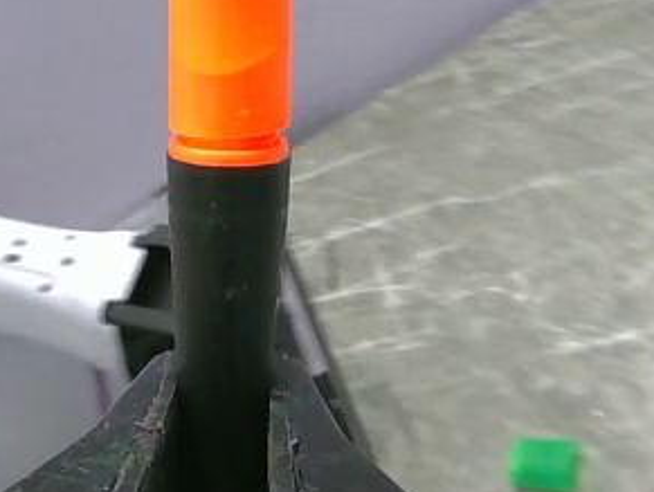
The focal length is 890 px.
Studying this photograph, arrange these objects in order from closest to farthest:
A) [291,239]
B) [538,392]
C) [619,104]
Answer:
1. [538,392]
2. [619,104]
3. [291,239]

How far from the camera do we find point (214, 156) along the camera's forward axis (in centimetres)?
11.0

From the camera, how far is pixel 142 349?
431mm

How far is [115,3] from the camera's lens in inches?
25.92

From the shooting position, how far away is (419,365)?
53.3cm

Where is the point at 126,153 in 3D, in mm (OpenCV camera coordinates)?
(-170, -78, 740)

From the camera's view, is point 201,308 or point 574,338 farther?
point 574,338

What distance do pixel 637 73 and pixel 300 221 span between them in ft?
0.839

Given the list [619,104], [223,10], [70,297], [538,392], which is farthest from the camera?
[619,104]

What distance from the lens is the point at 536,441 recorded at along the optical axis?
451 millimetres

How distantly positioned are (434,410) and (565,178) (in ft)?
0.587

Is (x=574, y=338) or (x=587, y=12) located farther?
(x=587, y=12)

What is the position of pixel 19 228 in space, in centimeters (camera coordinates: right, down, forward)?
(-16.5, -1.0, 46.1)

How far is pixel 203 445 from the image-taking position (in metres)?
0.124

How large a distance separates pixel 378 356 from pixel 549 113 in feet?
0.702

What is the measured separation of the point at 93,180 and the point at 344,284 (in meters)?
0.267

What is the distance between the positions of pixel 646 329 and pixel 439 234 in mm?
158

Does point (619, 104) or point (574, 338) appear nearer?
point (574, 338)

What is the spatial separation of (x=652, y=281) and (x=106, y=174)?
1.477 feet

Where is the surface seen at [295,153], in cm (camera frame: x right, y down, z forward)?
(-2.7, -7.6, 73.1)

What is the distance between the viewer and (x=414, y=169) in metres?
0.650

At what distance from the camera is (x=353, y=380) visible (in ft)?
1.791

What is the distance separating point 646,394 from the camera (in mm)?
457
